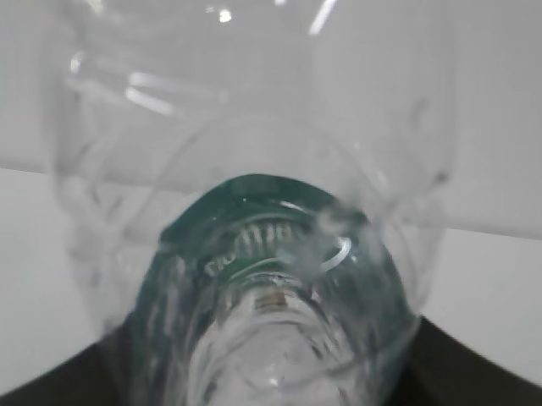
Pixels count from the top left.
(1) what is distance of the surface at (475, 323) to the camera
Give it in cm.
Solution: 40.0 centimetres
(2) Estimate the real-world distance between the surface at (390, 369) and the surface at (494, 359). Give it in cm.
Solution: 35.2 centimetres
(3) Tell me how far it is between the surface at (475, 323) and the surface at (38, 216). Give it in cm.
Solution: 51.5 centimetres
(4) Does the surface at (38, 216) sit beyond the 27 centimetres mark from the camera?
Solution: Yes
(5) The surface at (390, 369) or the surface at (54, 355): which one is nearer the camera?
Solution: The surface at (390, 369)
